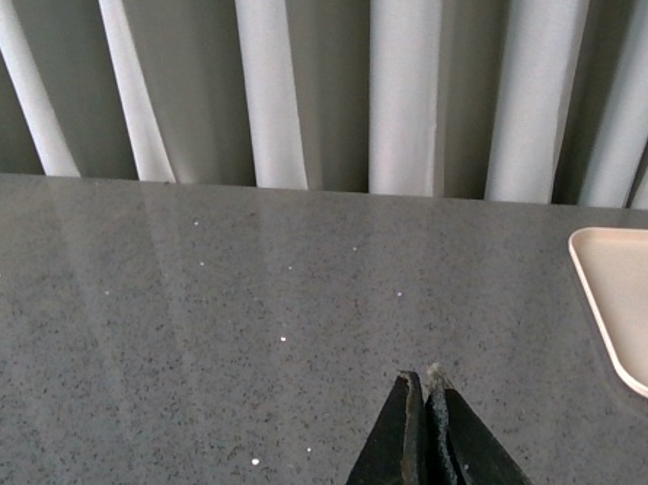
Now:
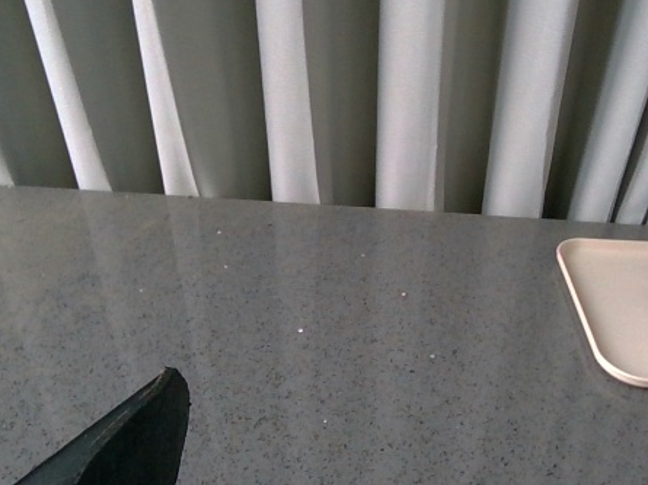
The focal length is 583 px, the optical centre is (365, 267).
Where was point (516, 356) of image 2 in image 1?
[525, 367]
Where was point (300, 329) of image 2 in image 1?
[283, 338]
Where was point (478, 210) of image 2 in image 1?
[481, 195]
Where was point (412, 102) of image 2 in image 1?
[408, 77]
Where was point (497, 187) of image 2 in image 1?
[501, 171]
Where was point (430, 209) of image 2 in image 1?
[428, 193]
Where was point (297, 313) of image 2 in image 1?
[280, 318]
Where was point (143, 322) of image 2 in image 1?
[107, 330]
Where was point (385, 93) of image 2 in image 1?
[377, 68]
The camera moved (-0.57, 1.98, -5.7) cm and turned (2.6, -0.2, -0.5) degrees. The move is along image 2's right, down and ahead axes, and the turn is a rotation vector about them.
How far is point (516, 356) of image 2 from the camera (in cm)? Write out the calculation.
In image 1: (525, 367)
Lens distortion: small
Corrected for the turn = (525, 367) rotated by (-2.6, 0.2, 0.5) degrees = (528, 396)
Parallax in y = 396 - 356 = 40 px
Pixels from centre = 396 - 267 = 129 px
Depth = (focal length · move down - pixels from centre · move ahead) / parallax = (583 · 1.98 - 129 · (-5.7)) / 40 = (1154.34 - (-735.3)) / 40 = 1889.64 / 40 = 47.2 cm
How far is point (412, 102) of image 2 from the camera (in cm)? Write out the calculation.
In image 1: (408, 77)
Lens distortion: small
Corrected for the turn = (408, 77) rotated by (-2.6, 0.2, 0.5) degrees = (411, 106)
Parallax in y = 106 - 102 = 4 px, too small to triangulate
Estimated depth ≈ 62.4 cm
